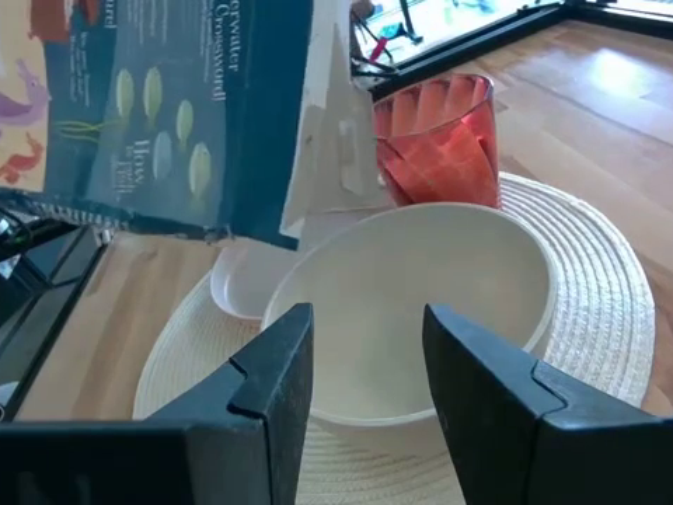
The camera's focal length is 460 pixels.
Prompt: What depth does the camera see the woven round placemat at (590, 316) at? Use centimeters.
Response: 26 cm.

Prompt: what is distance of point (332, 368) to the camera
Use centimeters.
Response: 28 cm.

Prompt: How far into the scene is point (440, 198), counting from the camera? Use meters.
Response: 0.30 m.

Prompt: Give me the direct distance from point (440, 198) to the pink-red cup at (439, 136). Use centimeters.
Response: 4 cm.

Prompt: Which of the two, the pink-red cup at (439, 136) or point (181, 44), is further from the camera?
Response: The pink-red cup at (439, 136).

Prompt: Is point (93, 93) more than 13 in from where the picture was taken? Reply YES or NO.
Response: NO.

